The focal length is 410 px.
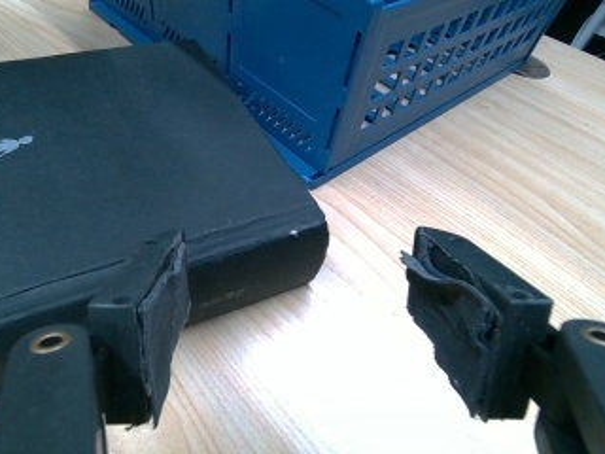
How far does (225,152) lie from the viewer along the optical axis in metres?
0.17

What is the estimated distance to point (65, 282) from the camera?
0.393ft

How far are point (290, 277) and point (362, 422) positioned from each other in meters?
0.06

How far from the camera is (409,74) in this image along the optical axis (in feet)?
0.74

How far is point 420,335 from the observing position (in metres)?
0.18

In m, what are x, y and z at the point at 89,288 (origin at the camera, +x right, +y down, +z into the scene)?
(-0.065, 0.019, 0.121)

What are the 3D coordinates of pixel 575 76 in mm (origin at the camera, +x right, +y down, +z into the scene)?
(231, -128, 369)

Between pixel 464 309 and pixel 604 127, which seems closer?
pixel 464 309

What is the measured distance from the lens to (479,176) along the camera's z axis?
253mm

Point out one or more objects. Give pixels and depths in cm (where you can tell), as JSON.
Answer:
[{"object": "rack", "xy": [396, 76]}, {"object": "black book", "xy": [55, 190], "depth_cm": 14.0}]

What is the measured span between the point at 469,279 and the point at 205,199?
3.92 inches

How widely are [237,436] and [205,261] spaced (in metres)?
0.06

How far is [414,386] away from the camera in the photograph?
0.16 metres

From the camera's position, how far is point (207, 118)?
0.18 metres

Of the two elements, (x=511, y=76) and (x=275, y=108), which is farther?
(x=511, y=76)

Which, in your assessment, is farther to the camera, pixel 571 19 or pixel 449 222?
pixel 571 19

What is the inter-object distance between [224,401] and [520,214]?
0.618 ft

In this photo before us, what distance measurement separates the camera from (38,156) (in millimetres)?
149
